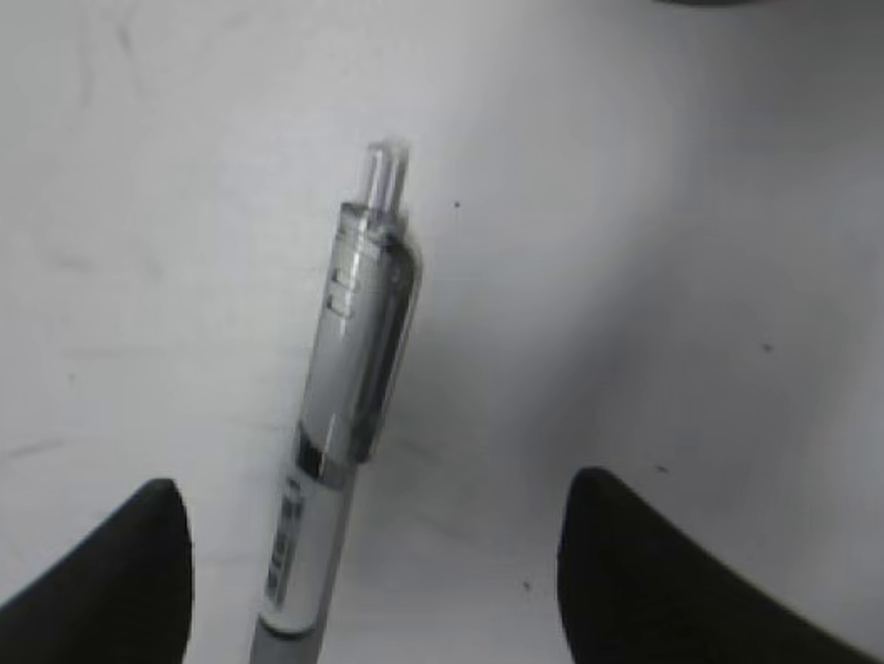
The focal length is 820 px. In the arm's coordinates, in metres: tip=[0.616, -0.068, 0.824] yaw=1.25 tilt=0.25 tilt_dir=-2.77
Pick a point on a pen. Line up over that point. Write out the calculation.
Pen: pixel (332, 484)
Where the gripper would land: (408, 445)
Offset right in the picture ≈ -0.014 m
Offset up in the picture ≈ -0.006 m
Picture right, in the arm's axes = (cos(yaw), sin(yaw)) = (cos(1.25), sin(1.25)) = (0.315, 0.949)
Picture up, in the arm's axes = (-sin(yaw), cos(yaw)) = (-0.949, 0.315)
Move = offset right × picture right + offset up × picture up = -0.014 × (0.315, 0.949) + (-0.006) × (-0.949, 0.315) = (0.001, -0.015) m
New position = tip + move = (0.616, -0.068) + (0.001, -0.015) = (0.617, -0.083) m
Length of the move = √(0.001² + (-0.015)²) = 0.015 m
Lined up before the move (within 0.02 m)? 0.015 < 0.02, so yes
